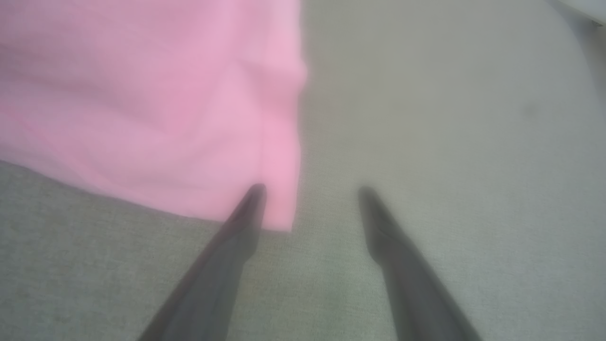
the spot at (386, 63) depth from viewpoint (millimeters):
167
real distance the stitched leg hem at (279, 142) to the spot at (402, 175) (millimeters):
79
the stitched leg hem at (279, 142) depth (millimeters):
130
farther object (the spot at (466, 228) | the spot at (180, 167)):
spot at (466, 228)
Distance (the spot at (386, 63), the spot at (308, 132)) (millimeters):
82
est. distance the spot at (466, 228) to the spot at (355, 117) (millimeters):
99
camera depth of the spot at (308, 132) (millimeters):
140
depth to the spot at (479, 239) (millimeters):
146
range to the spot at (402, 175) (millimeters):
145
